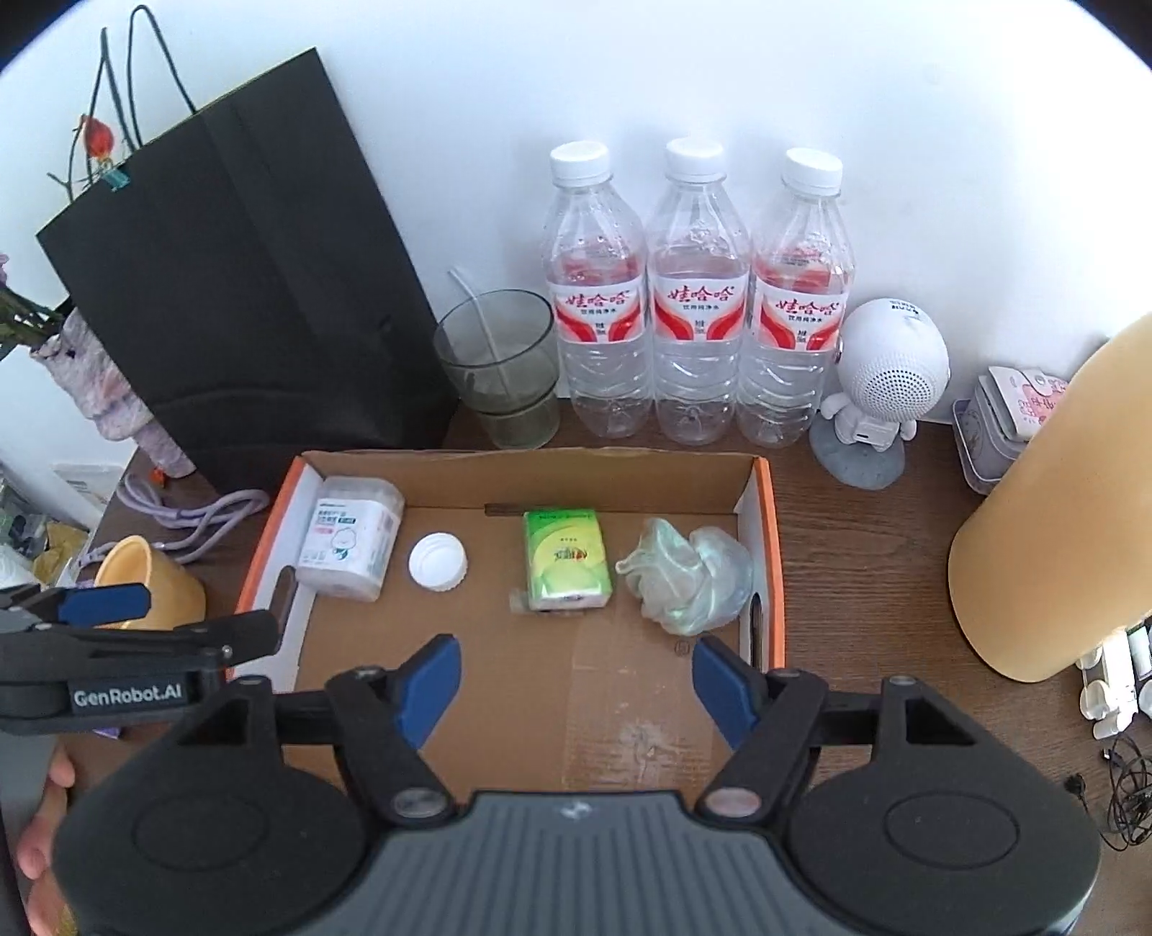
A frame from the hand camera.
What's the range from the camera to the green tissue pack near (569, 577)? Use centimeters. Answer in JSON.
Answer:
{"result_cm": 33.6}
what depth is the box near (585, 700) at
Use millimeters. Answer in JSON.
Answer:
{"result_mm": 320}
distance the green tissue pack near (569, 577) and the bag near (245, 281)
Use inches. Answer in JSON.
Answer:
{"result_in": 10.5}
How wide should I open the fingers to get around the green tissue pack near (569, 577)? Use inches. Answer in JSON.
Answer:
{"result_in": 2.0}
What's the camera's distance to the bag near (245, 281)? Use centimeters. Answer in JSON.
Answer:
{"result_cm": 23.5}
